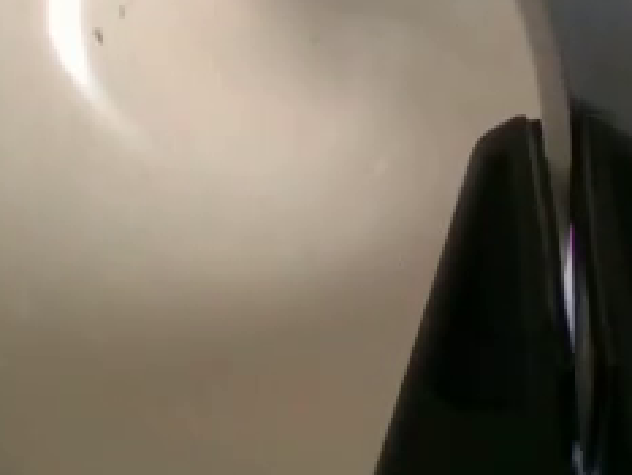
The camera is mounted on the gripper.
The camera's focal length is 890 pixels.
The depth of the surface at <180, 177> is 0.194 meters.
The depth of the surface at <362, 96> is 0.172 meters.
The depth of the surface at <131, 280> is 0.196 meters.
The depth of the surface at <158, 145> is 0.195 meters.
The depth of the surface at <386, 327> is 0.168 meters.
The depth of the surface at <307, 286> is 0.182 meters.
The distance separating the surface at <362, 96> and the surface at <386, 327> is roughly 0.044 meters.
